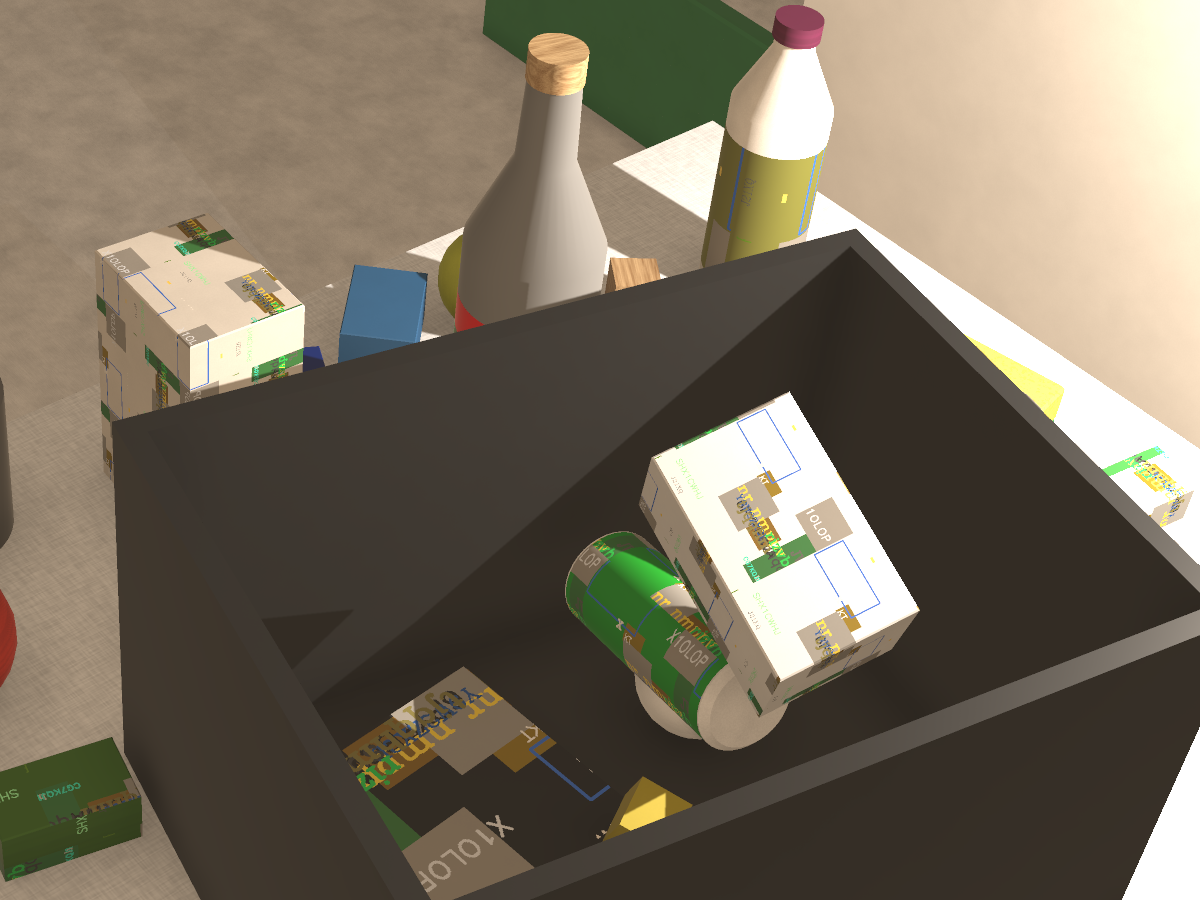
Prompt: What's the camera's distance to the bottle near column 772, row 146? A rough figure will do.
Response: 1.35 meters.

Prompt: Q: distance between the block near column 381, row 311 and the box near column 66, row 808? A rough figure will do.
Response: 0.41 meters.

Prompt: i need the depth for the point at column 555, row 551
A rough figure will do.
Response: 1.15 meters.

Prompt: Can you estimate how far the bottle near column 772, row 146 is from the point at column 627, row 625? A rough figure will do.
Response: 0.40 meters.

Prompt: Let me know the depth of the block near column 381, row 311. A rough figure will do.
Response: 1.33 meters.

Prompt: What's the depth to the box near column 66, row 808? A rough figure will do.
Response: 1.03 meters.

